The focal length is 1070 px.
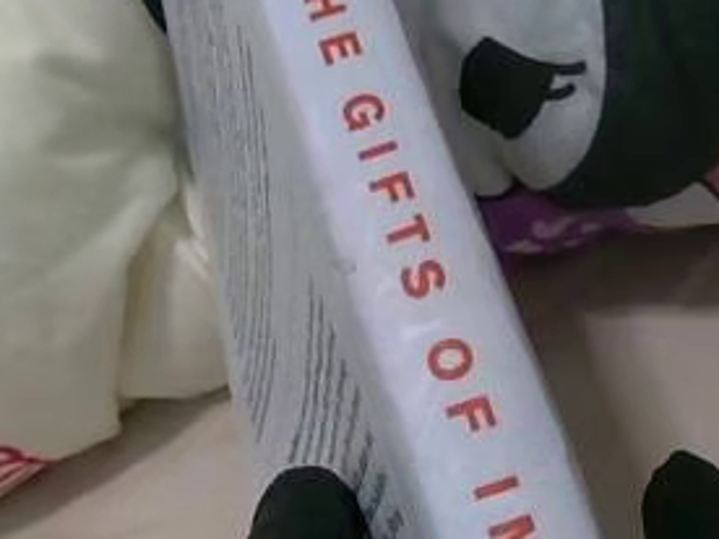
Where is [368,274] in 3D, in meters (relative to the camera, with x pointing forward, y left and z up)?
(0.085, -0.001, -0.001)

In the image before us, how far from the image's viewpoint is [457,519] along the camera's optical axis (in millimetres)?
74

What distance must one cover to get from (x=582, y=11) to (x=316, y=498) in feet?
0.375

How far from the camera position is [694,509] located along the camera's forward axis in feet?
0.295

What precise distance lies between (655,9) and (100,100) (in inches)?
4.69

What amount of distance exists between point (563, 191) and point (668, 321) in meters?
0.056

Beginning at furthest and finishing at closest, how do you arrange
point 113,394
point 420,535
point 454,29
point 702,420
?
1. point 113,394
2. point 702,420
3. point 454,29
4. point 420,535

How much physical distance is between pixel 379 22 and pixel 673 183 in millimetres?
119

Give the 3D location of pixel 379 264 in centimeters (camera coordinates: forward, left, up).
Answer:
(8.5, -0.2, 0.0)

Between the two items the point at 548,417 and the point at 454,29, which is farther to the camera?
the point at 454,29

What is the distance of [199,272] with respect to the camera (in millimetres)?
251

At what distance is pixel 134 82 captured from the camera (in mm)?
230

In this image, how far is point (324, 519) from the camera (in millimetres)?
95

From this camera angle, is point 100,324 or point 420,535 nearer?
point 420,535

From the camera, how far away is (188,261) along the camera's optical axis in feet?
0.816

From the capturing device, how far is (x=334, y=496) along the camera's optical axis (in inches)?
3.87

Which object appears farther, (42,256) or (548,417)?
(42,256)

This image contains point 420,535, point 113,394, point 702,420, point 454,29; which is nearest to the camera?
point 420,535

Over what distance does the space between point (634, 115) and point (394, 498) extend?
0.121 m

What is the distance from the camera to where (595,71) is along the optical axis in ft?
0.604

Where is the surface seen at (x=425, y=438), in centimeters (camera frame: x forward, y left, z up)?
(7.7, -0.5, -1.3)

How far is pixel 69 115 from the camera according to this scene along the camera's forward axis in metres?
0.234
